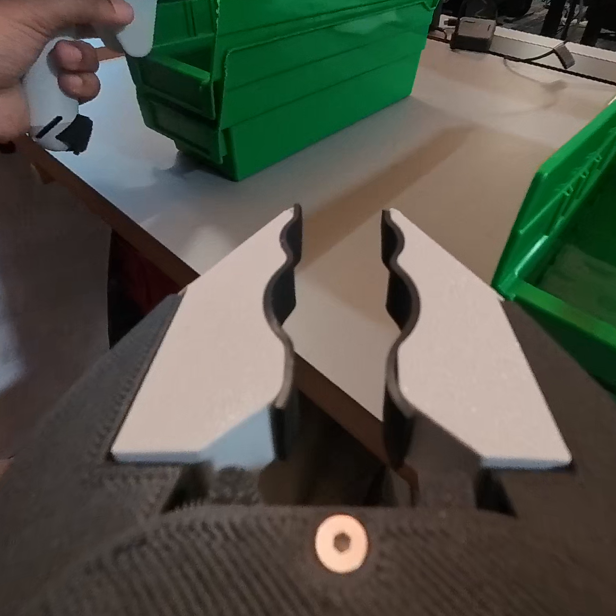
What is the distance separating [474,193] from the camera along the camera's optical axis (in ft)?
1.063

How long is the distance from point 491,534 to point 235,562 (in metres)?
0.030

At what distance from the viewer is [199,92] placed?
0.891 feet

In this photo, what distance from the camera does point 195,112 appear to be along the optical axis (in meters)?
0.291

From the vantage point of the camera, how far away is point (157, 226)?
0.298m

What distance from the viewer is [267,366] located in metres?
0.080

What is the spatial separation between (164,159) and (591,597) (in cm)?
38.0

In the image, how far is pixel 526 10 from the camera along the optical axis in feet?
5.926

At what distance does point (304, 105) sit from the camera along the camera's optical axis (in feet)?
1.089

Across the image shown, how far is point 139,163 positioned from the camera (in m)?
0.354

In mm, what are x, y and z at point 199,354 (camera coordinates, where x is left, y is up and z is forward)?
(20, -7, 83)

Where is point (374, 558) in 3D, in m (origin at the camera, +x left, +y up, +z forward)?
(-0.008, -0.028, 0.054)

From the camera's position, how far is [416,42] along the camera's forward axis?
0.399 metres

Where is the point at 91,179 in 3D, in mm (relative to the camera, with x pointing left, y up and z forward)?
(169, 105, 339)
